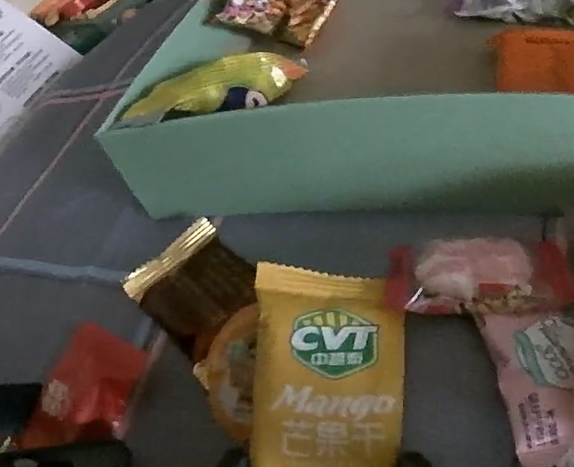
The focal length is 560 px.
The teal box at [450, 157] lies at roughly 200mm from the camera.
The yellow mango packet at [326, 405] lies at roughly 144mm from the camera.
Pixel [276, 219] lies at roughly 249mm from the camera.
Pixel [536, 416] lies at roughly 143mm from the camera.
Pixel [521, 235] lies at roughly 203mm from the camera.
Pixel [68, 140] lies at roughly 381mm from the camera.
